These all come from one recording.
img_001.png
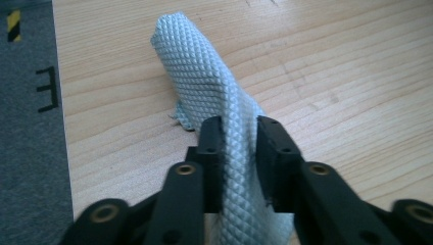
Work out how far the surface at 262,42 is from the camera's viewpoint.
16.3 cm
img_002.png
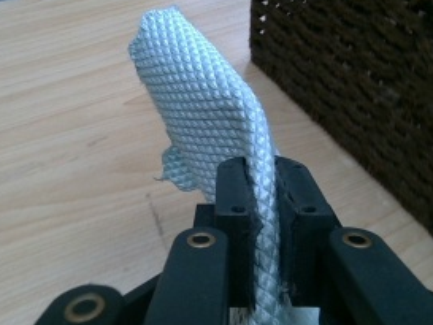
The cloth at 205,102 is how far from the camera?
10.9 cm
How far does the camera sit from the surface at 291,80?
25.0 cm
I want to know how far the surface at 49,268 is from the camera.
18.5 cm
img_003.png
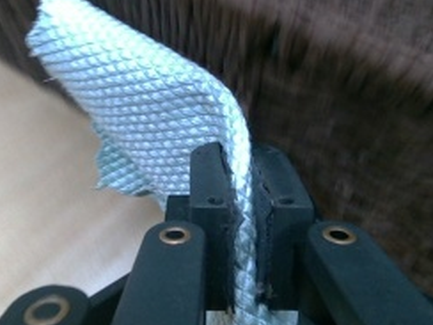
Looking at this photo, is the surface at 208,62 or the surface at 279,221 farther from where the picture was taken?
The surface at 208,62
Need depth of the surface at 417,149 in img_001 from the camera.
13.3 cm
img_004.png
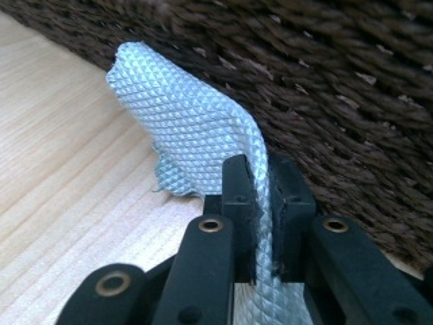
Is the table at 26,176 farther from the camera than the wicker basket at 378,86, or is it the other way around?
The table
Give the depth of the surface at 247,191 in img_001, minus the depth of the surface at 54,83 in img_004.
-9.7 cm
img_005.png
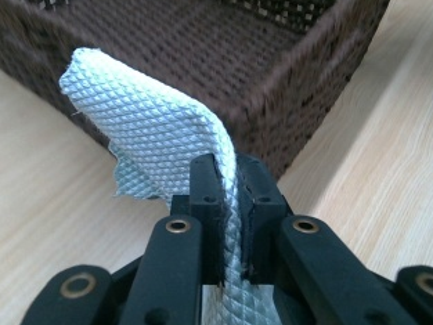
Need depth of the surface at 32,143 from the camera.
25.4 cm
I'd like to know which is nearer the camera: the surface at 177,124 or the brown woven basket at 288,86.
The surface at 177,124
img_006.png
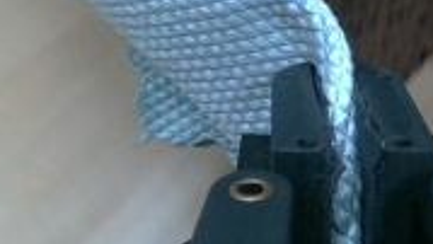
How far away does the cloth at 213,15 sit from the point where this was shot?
11.5 cm
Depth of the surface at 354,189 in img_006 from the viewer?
8.4 cm
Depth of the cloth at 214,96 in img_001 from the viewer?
9.9 cm
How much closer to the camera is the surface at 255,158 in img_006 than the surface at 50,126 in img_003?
12.5 cm
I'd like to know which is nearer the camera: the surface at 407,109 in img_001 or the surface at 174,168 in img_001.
The surface at 174,168 in img_001
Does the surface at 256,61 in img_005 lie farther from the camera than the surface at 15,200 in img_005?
Yep
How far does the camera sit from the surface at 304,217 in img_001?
6.6 cm
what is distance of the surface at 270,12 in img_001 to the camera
17.6 cm
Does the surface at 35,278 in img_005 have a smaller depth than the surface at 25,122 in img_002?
Yep
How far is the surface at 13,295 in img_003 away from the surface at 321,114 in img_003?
15.1 cm
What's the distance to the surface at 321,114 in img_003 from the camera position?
11.2 cm
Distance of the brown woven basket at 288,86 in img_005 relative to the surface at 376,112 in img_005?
17.1 cm
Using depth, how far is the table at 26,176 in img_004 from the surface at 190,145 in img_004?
9.3 cm
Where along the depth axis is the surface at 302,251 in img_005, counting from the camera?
6.5 cm
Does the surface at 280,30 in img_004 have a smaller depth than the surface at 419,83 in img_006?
Yep
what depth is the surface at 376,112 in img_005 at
28.6 cm
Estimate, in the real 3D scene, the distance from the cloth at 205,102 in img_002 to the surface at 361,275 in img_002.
6.9 cm
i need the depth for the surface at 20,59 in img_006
23.7 cm
